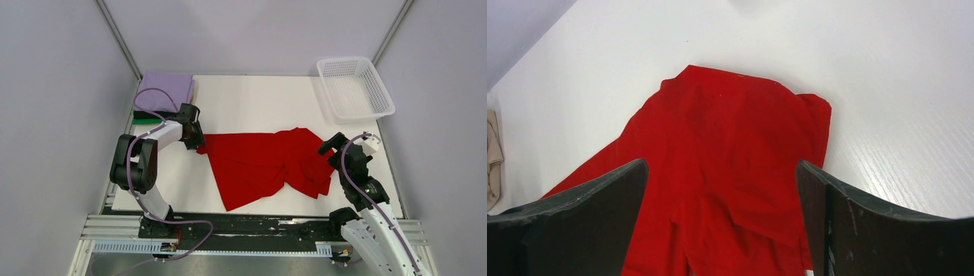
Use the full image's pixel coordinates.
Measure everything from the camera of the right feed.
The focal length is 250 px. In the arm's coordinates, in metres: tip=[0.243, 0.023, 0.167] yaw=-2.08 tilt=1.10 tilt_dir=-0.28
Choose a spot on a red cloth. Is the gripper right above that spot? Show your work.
Red cloth: pixel (734, 149)
Where the gripper would land: (775, 172)
Error right in the picture ≈ -0.045 m
Error up in the picture ≈ 0.027 m
Picture right, in the arm's axes = (cos(yaw), sin(yaw)) = (cos(-2.08), sin(-2.08)) = (-0.487, -0.873)
Picture up, in the arm's axes = (-sin(yaw), cos(yaw)) = (0.873, -0.487)
Move = error right × picture right + error up × picture up = -0.045 × (-0.487, -0.873) + 0.027 × (0.873, -0.487) = (0.045, 0.026) m
Goal = tip + move = (0.243, 0.023) + (0.045, 0.026) = (0.288, 0.049) m
Distance to move = √(0.045² + 0.026²) = 0.052 m
Lined up (within 0.02 m)? 0.052 ≥ 0.02, so no
